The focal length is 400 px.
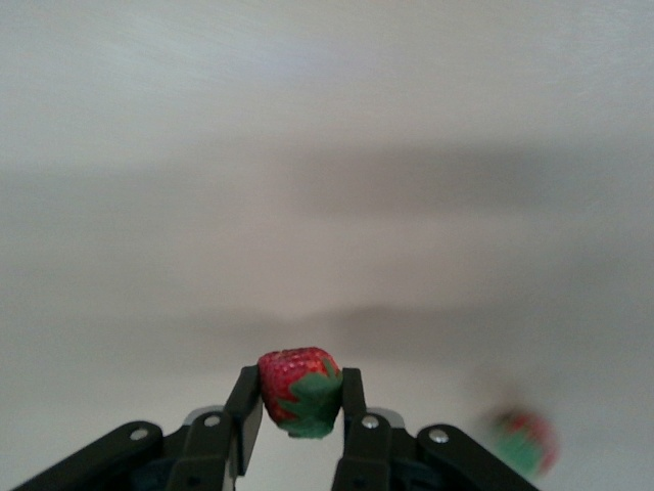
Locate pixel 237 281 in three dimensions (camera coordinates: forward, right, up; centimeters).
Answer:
(21.8, -5.1, -1.9)

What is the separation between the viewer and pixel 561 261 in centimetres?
20.4

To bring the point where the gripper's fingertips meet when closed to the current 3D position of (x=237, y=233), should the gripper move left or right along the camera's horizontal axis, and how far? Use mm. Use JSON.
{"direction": "left", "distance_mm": 38}

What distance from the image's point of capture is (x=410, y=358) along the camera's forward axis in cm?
22.8

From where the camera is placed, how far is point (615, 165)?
0.187m

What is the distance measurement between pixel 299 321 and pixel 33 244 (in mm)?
155

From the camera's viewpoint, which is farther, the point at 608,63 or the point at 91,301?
the point at 91,301

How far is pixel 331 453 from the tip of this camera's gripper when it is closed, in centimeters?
11.8

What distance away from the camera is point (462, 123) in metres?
0.185

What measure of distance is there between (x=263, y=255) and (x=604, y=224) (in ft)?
0.574

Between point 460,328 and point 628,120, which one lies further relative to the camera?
point 460,328

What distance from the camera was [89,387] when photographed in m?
0.248

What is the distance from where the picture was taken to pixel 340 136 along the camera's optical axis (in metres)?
0.190

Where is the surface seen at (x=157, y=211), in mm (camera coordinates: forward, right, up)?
(207, -90, 19)

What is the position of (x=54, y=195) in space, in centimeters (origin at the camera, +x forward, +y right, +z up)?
(20.8, -14.6, 2.7)

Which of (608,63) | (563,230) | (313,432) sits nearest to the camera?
(313,432)

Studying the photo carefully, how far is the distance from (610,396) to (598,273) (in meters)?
0.081

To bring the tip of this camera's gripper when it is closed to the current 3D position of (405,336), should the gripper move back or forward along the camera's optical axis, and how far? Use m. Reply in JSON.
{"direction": "forward", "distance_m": 0.060}

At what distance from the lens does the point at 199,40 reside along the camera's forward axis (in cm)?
17.9

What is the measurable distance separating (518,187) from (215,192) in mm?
152

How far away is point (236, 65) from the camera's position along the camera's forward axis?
182mm

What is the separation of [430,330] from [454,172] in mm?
88

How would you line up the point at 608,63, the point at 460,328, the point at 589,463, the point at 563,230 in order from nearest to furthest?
the point at 608,63, the point at 563,230, the point at 460,328, the point at 589,463

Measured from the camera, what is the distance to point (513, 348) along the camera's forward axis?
8.76 inches

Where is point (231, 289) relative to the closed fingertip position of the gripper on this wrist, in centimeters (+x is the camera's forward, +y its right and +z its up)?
(5.7, -4.4, 3.6)

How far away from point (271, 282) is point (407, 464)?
13.0 cm
